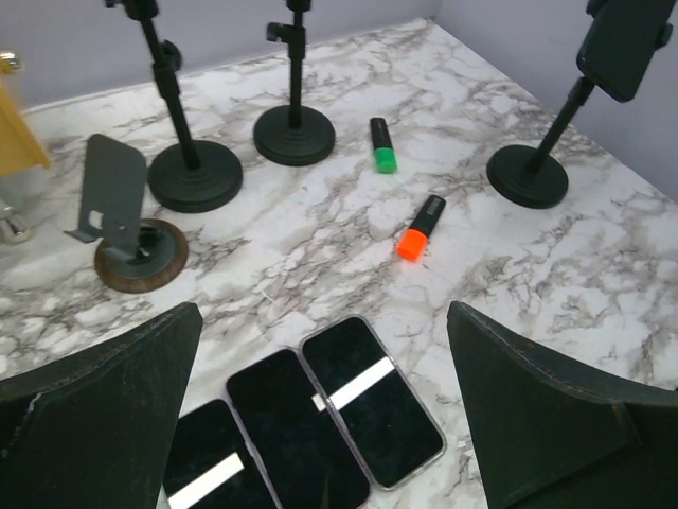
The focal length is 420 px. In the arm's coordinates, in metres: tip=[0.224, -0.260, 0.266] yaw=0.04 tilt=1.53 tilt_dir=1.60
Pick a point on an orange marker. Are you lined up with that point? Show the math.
Orange marker: at (415, 239)
Where the gripper would land, going straight down: (297, 460)
Gap right in the picture ~ 0.120 m
Gap up in the picture ~ 0.230 m
Picture right, in the arm's axes = (cos(yaw), sin(yaw)) = (cos(0.04), sin(0.04)) = (0.999, 0.040)
Picture up, in the arm's axes = (-sin(yaw), cos(yaw)) = (-0.040, 0.999)
Move = gap right * picture right + gap up * picture up = 0.120 * (0.999, 0.040) + 0.230 * (-0.040, 0.999) = (0.111, 0.235) m
New position = tip + move = (0.224, -0.260) + (0.111, 0.235) = (0.335, -0.025) m
Length of the move = sqrt(0.111**2 + 0.235**2) = 0.260 m
Lined up (within 0.02 m)? 0.260 >= 0.02, so no
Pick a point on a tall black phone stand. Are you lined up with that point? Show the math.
Tall black phone stand: at (295, 135)
Where the gripper would land, going straight down: (297, 460)
Gap right in the picture ~ -0.028 m
Gap up in the picture ~ 0.387 m
Picture right, in the arm's axes = (cos(yaw), sin(yaw)) = (cos(0.04), sin(0.04)) = (0.999, 0.040)
Picture up, in the arm's axes = (-sin(yaw), cos(yaw)) = (-0.040, 0.999)
Move = gap right * picture right + gap up * picture up = -0.028 * (0.999, 0.040) + 0.387 * (-0.040, 0.999) = (-0.043, 0.385) m
New position = tip + move = (0.224, -0.260) + (-0.043, 0.385) = (0.181, 0.125) m
Length of the move = sqrt((-0.043)**2 + 0.385**2) = 0.387 m
Lined up (within 0.02 m)? 0.387 >= 0.02, so no
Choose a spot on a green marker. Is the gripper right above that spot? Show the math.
Green marker: at (385, 154)
Where the gripper would land, going straight down: (297, 460)
Gap right in the picture ~ 0.093 m
Gap up in the picture ~ 0.371 m
Picture right, in the arm's axes = (cos(yaw), sin(yaw)) = (cos(0.04), sin(0.04)) = (0.999, 0.040)
Picture up, in the arm's axes = (-sin(yaw), cos(yaw)) = (-0.040, 0.999)
Move = gap right * picture right + gap up * picture up = 0.093 * (0.999, 0.040) + 0.371 * (-0.040, 0.999) = (0.078, 0.374) m
New position = tip + move = (0.224, -0.260) + (0.078, 0.374) = (0.302, 0.114) m
Length of the move = sqrt(0.078**2 + 0.374**2) = 0.382 m
Lined up (within 0.02 m)? 0.382 >= 0.02, so no
